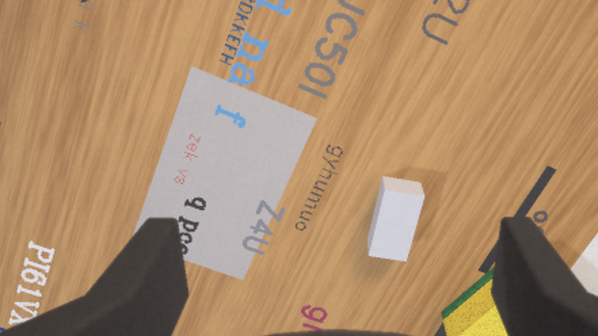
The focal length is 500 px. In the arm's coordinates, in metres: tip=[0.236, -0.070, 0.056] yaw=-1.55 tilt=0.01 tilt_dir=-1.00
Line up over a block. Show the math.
Block: at (395, 218)
Spot straight below the gripper: (341, 90)
Error right in the picture ≈ 0.028 m
Error up in the picture ≈ -0.066 m
Picture right, in the arm's axes = (cos(yaw), sin(yaw)) = (cos(-1.55), sin(-1.55)) = (0.021, -1.000)
Picture up, in the arm's axes = (-sin(yaw), cos(yaw)) = (1.000, 0.021)
Move = error right × picture right + error up × picture up = 0.028 × (0.021, -1.000) + (-0.066) × (1.000, 0.021) = (-0.065, -0.029) m
New position = tip + move = (0.236, -0.070) + (-0.065, -0.029) = (0.171, -0.099) m
Length of the move = √((-0.065)² + (-0.029)²) = 0.071 m
Lined up already (within 0.02 m)? 0.071 ≥ 0.02, so no
